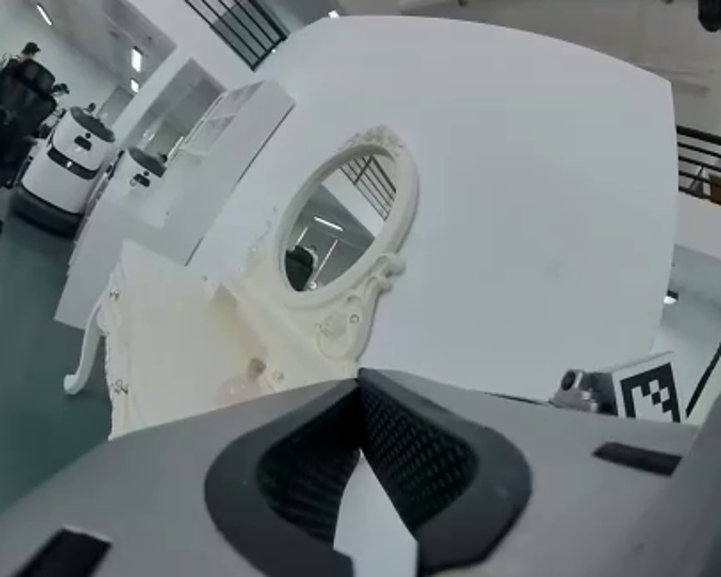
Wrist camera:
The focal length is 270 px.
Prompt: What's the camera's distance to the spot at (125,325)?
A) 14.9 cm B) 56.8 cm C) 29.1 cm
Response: B

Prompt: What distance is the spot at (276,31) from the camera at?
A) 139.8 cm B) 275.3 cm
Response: B

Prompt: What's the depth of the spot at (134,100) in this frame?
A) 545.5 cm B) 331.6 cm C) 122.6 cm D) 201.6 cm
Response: D

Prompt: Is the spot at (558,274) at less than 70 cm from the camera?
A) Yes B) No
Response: A

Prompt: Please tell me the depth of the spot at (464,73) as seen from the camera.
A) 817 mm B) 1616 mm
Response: A

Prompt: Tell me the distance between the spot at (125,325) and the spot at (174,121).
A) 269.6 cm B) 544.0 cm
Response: B

